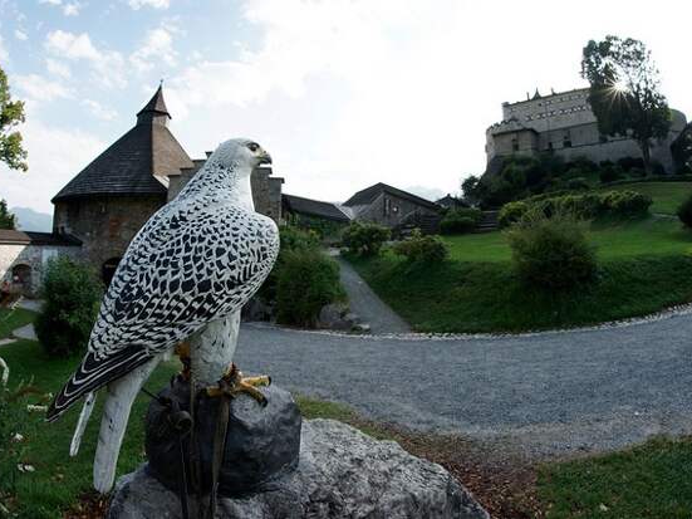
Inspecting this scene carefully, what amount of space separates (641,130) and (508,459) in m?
41.9

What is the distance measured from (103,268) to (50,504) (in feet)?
67.4

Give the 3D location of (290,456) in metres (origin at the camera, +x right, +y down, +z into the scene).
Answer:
(-0.35, 1.25, 3.10)

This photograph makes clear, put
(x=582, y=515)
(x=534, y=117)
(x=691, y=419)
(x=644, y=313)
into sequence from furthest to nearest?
(x=534, y=117), (x=644, y=313), (x=691, y=419), (x=582, y=515)

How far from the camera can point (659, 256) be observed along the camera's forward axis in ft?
51.3

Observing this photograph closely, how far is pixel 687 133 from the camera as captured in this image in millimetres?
44711

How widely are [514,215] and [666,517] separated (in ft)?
77.3

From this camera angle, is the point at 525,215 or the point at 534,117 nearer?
the point at 525,215

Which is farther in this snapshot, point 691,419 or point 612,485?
point 691,419

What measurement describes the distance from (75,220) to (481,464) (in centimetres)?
2383

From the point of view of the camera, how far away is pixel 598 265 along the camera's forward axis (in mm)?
14801

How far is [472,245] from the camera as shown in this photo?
23.3 m

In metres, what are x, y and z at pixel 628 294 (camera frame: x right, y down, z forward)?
(7.93, 0.99, 13.92)

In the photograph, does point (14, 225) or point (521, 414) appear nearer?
point (521, 414)

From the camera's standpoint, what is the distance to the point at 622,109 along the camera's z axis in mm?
39659

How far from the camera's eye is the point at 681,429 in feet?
20.1

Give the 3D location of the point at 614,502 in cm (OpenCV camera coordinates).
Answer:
(251, 226, 463)

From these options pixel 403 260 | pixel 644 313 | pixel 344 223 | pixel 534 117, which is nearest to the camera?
pixel 644 313

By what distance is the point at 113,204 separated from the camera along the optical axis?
23.2 m

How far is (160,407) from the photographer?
9.56 feet

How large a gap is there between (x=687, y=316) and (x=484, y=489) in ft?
34.1

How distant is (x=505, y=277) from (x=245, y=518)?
1421 cm

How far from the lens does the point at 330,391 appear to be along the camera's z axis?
8.61m
